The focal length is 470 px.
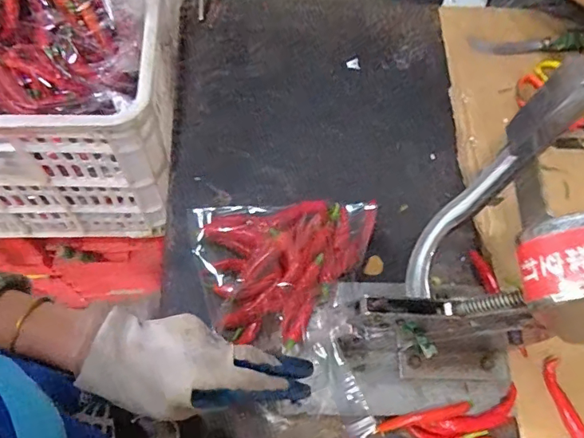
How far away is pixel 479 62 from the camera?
70.4 cm

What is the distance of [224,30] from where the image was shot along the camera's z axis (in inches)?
28.44

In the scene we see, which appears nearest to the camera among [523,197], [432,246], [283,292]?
[523,197]

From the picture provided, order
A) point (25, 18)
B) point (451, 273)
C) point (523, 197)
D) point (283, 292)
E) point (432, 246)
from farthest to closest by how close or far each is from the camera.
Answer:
point (25, 18)
point (451, 273)
point (283, 292)
point (432, 246)
point (523, 197)

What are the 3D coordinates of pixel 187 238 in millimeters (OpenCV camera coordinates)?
(-127, 26, 565)

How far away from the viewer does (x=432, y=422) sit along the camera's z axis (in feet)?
1.59

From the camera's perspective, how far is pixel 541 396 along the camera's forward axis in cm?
52.3

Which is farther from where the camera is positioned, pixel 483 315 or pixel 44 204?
pixel 44 204

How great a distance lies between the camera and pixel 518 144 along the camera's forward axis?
1.054 feet

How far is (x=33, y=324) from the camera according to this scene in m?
0.33

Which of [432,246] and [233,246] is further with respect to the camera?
[233,246]

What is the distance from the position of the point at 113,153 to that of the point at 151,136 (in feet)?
0.16

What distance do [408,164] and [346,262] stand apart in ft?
0.67

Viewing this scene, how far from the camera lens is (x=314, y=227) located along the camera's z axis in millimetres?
524

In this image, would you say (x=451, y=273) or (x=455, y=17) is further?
(x=455, y=17)

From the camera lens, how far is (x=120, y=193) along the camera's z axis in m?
0.65

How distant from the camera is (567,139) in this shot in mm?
667

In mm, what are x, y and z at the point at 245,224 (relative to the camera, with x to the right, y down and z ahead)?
(-56, 8, 554)

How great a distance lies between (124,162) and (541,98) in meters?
0.45

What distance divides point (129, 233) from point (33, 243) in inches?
11.41

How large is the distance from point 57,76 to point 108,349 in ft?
1.67

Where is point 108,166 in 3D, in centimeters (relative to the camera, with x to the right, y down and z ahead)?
(-22.9, -6.3, 59.0)

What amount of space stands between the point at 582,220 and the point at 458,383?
0.28 m
